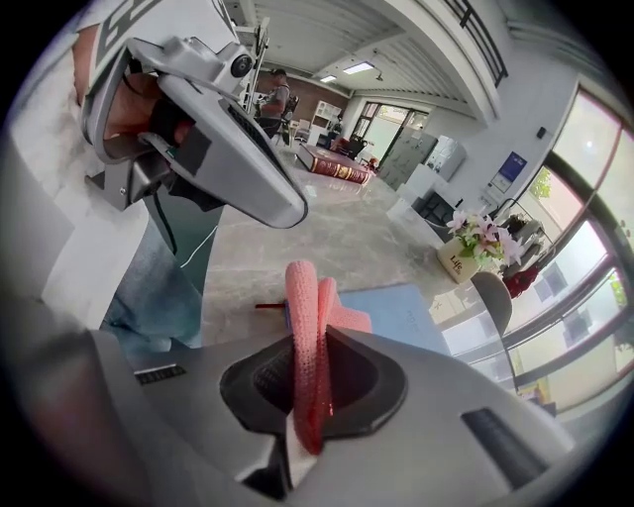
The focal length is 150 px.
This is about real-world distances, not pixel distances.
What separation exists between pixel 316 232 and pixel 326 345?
6.86 inches

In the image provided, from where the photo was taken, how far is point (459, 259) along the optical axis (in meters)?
0.304

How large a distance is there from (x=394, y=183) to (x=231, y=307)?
137.80 inches

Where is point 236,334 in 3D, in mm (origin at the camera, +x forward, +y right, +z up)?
(109, -72, -70)

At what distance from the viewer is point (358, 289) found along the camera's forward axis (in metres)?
0.190

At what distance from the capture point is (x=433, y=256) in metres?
0.353

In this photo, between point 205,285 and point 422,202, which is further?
point 422,202

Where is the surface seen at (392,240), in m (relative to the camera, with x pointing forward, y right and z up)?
(0.316, 0.163, 0.028)

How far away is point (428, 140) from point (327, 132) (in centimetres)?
359.8

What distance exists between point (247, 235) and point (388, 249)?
255 mm

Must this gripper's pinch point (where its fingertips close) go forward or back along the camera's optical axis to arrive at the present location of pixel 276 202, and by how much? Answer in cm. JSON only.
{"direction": "back", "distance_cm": 3.1}

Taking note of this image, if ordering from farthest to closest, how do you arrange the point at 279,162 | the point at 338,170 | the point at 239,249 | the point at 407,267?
the point at 338,170 > the point at 407,267 > the point at 239,249 > the point at 279,162

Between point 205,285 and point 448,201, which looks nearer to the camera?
point 205,285

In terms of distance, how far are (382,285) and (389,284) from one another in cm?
1.6

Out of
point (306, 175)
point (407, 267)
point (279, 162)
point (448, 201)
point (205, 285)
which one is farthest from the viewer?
point (448, 201)

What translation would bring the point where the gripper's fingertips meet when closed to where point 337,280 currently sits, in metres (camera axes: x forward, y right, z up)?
(0.081, 0.029, 0.017)

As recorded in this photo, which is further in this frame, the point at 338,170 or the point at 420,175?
the point at 420,175

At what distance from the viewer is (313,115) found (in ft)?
14.197

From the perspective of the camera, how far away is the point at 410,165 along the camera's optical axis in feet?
8.024

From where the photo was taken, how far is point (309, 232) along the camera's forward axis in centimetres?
23.0

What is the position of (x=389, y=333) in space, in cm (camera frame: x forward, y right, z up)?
(15.2, 8.1, -9.4)

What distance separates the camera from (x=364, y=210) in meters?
0.362

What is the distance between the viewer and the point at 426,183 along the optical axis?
2125 mm

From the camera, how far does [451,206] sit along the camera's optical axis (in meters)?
2.016

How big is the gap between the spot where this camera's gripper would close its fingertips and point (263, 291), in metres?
0.064

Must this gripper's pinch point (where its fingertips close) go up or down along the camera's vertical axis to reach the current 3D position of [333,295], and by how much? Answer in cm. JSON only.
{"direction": "up", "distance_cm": 1.9}

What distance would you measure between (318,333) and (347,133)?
6006mm
